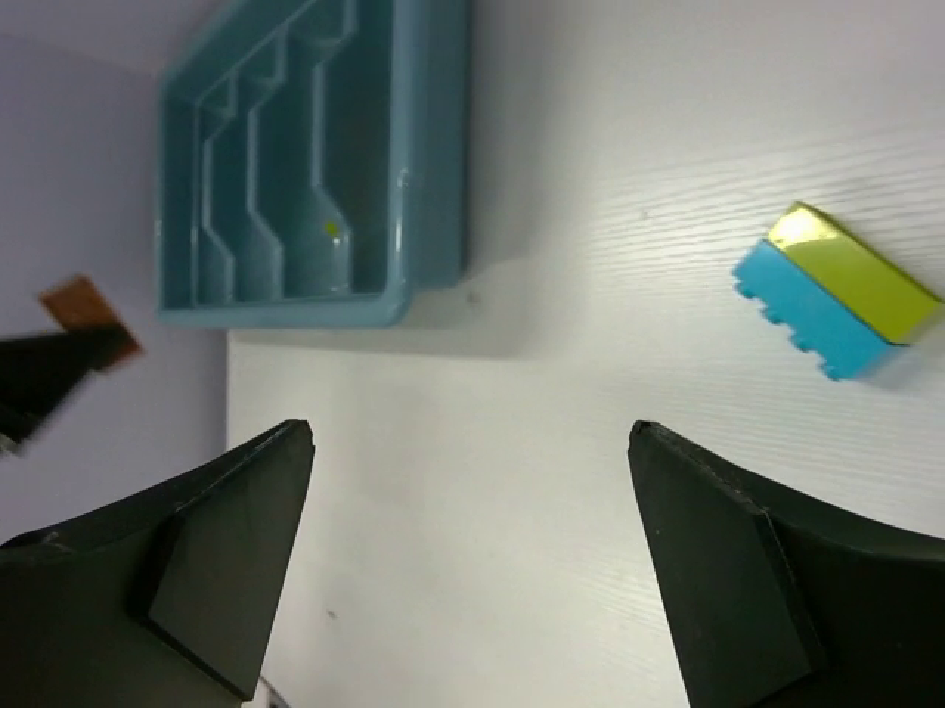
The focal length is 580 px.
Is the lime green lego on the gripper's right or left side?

right

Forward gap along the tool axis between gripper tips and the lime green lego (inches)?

3.3

